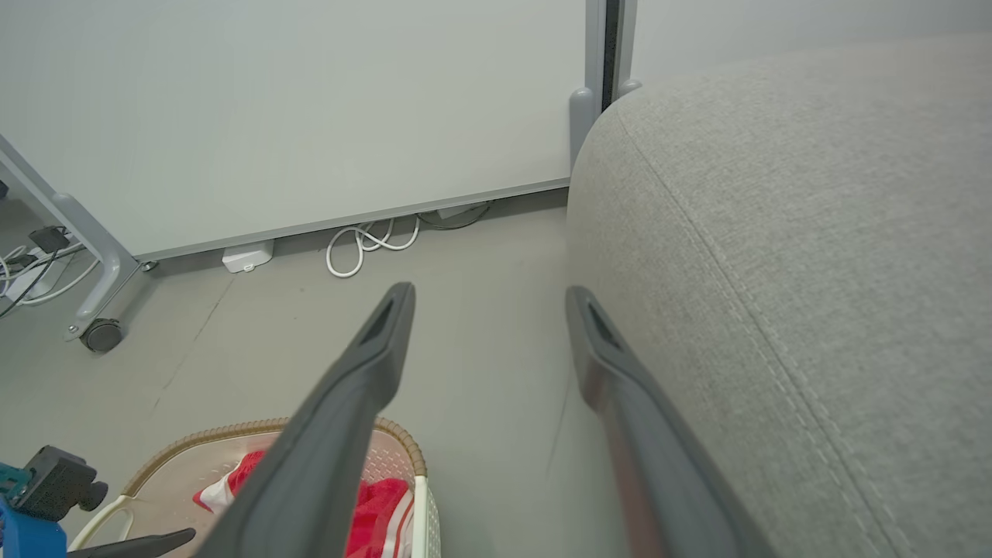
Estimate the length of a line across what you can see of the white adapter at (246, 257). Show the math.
Real size ≈ 10.0 cm
Endpoints: (223, 262), (272, 253)
Size in the image = √((272 − 223)² + (262 − 253)²) = 50 px
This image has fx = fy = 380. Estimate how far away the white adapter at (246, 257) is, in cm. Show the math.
Distance from the camera = focal length × real size ÷ size in the image = 380 × 10.0 ÷ 50 = 76.0 cm
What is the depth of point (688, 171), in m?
0.23
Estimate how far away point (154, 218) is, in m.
0.71
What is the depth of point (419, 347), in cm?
60.0
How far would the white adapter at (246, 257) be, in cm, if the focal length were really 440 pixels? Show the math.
Distance from the camera = focal length × real size ÷ size in the image = 440 × 10.0 ÷ 50 = 88.0 cm
